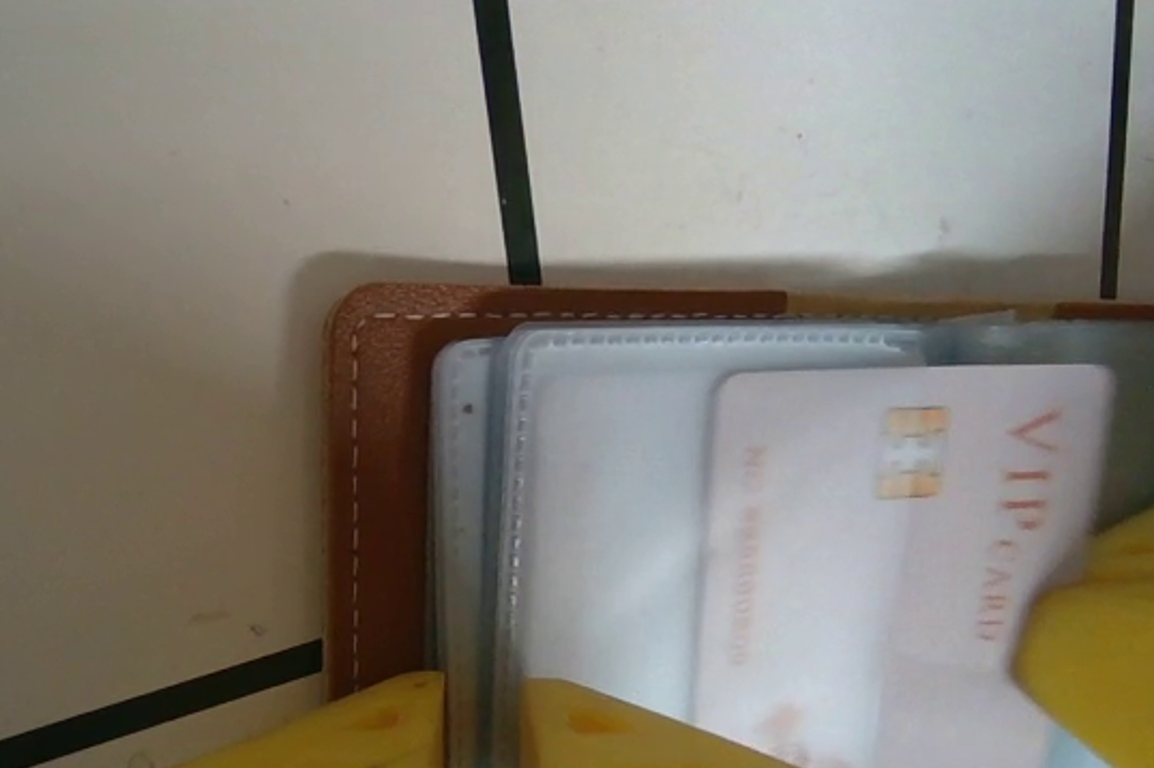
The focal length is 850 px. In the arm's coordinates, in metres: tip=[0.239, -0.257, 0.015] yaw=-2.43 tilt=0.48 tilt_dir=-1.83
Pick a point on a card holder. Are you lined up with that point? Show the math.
Card holder: pixel (380, 511)
Where the gripper would land: (484, 717)
Error right in the image ≈ -0.010 m
Error up in the image ≈ 0.025 m
Image right, in the arm's axes = (cos(yaw), sin(yaw)) = (cos(-2.43), sin(-2.43)) = (-0.757, -0.653)
Image up, in the arm's axes = (-sin(yaw), cos(yaw)) = (0.653, -0.757)
Move = error right × image right + error up × image up = -0.010 × (-0.757, -0.653) + 0.025 × (0.653, -0.757) = (0.024, -0.012) m
New position = tip + move = (0.239, -0.257) + (0.024, -0.012) = (0.263, -0.269) m
Distance to move = √(0.024² + (-0.012)²) = 0.027 m
Lined up (within 0.02 m)? 0.027 ≥ 0.02, so no
